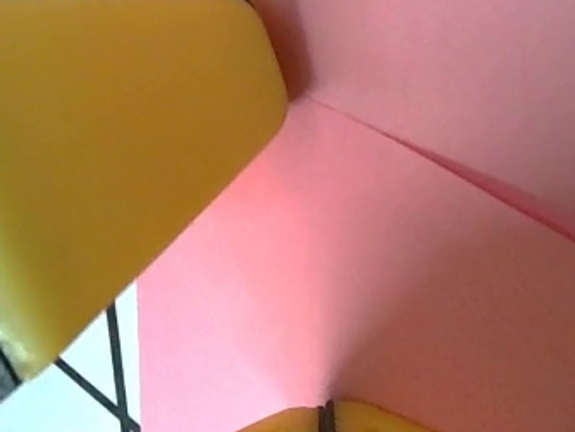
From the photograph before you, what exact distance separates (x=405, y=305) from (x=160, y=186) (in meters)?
0.032

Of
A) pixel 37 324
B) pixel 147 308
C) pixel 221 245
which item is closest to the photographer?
pixel 37 324

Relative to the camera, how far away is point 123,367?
14.0cm

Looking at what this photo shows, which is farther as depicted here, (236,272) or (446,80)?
(236,272)

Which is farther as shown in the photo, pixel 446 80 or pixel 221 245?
pixel 221 245

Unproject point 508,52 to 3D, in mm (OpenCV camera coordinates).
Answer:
(20, -15, 60)

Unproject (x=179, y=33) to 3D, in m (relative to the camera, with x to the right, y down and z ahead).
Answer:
(-0.011, -0.018, 0.067)

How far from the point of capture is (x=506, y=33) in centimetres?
6.0

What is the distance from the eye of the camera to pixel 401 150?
7.2cm

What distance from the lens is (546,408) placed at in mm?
69

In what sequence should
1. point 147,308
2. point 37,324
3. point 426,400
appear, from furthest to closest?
point 147,308 > point 426,400 > point 37,324

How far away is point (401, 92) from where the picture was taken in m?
0.070

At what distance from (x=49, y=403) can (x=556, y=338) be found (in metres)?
0.149

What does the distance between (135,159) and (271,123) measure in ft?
0.059

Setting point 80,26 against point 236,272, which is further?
point 236,272

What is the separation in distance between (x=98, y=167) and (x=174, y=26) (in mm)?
16

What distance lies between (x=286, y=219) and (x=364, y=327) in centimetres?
1.7

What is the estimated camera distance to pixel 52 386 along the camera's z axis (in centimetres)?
17.3

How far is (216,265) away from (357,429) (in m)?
0.034

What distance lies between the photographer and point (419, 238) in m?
0.074

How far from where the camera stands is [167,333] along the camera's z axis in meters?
0.122

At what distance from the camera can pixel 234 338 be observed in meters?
0.107

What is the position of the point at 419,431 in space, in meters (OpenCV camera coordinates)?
(0.016, 0.026, 0.081)
